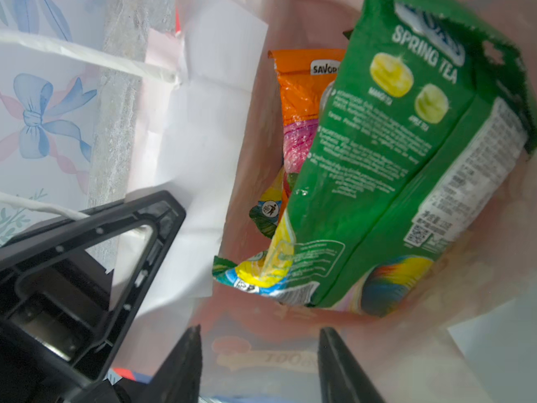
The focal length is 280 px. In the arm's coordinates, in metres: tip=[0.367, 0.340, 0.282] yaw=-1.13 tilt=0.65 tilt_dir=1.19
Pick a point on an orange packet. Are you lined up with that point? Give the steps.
Orange packet: pixel (302, 79)
Going straight down, the gripper lands at: (294, 299)
Offset right in the image ~ 0.001 m
Offset up in the image ~ 0.097 m
Image right, in the arm's axes = (cos(yaw), sin(yaw)) = (cos(-1.13), sin(-1.13)) = (0.427, -0.904)
Image up, in the arm's axes = (-sin(yaw), cos(yaw)) = (0.904, 0.427)
Move = offset right * image right + offset up * image up = 0.001 * (0.427, -0.904) + 0.097 * (0.904, 0.427) = (0.088, 0.041) m
New position = tip + move = (0.367, 0.340) + (0.088, 0.041) = (0.455, 0.381) m
Distance to move = sqrt(0.088**2 + 0.041**2) = 0.097 m
Lined up (within 0.02 m)? 0.097 >= 0.02, so no
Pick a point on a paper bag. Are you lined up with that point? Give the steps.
Paper bag: pixel (223, 117)
Going straight down, the gripper lands at: (294, 299)
Offset right in the image ~ -0.025 m
Offset up in the image ~ 0.077 m
Image right, in the arm's axes = (cos(yaw), sin(yaw)) = (cos(-1.13), sin(-1.13)) = (0.427, -0.904)
Image up, in the arm's axes = (-sin(yaw), cos(yaw)) = (0.904, 0.427)
Move = offset right * image right + offset up * image up = -0.025 * (0.427, -0.904) + 0.077 * (0.904, 0.427) = (0.059, 0.055) m
New position = tip + move = (0.367, 0.340) + (0.059, 0.055) = (0.426, 0.395) m
Distance to move = sqrt(0.059**2 + 0.055**2) = 0.081 m
Lined up (within 0.02 m)? 0.081 >= 0.02, so no
